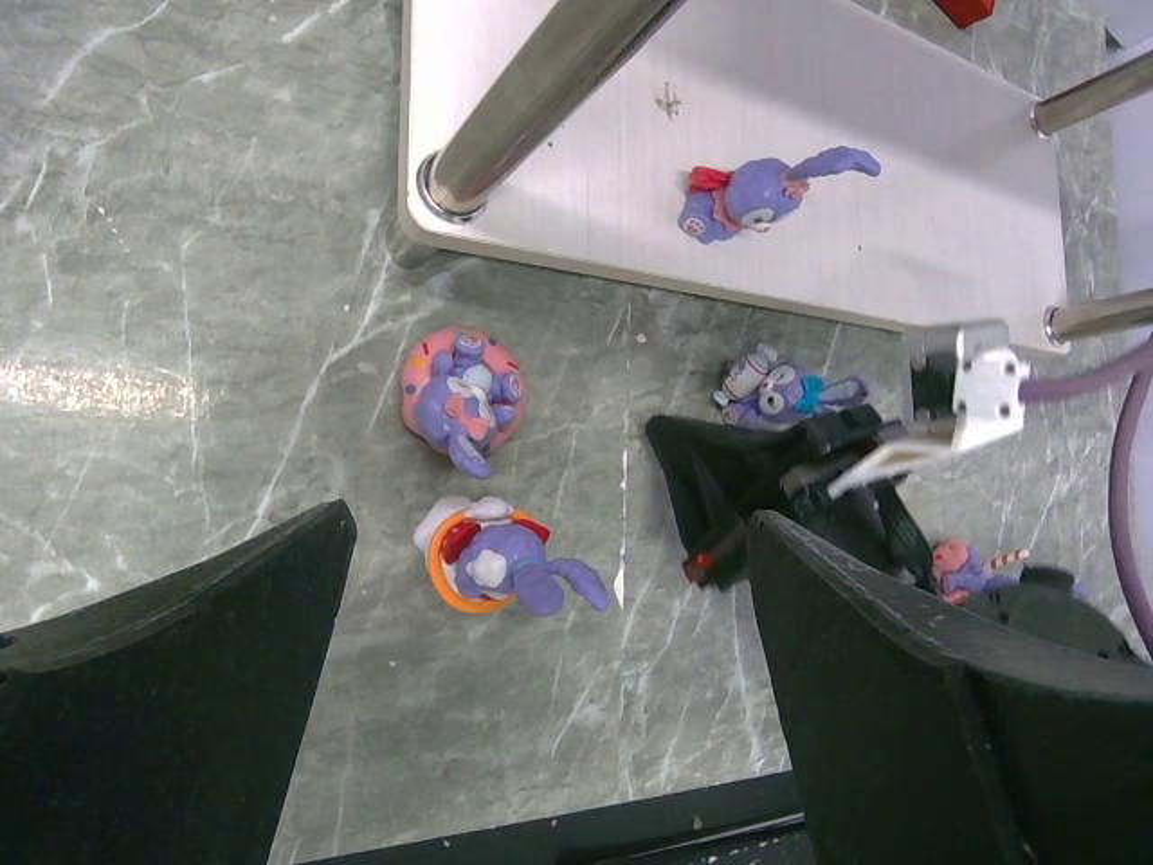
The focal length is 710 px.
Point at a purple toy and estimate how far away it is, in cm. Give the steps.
Position in the image: (766, 391)
Opposite edges: (721, 386), (865, 386)
Size in pixels = 865 - 721 = 144 px
Actual size ~ 8.0 cm
Distance from the camera = focal length * actual size / size in pixels = 710 * 8.0 / 144 = 39.4 cm
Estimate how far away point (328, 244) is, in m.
0.326
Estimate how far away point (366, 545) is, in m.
0.322
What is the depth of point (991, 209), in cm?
48.3
